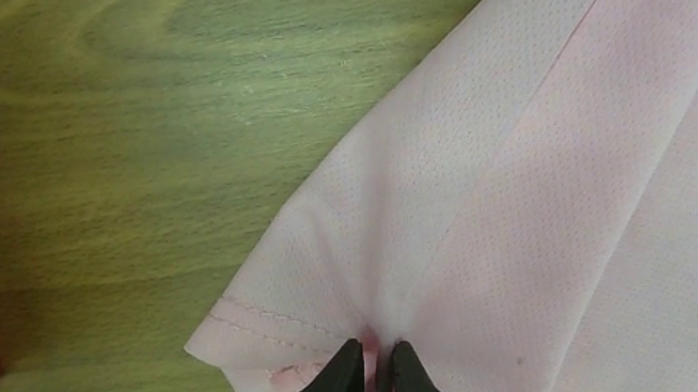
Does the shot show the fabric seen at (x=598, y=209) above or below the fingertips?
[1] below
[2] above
2
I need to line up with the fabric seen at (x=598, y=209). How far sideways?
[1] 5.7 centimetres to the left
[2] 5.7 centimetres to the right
2
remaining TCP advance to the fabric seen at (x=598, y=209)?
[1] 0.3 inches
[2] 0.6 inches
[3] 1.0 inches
3
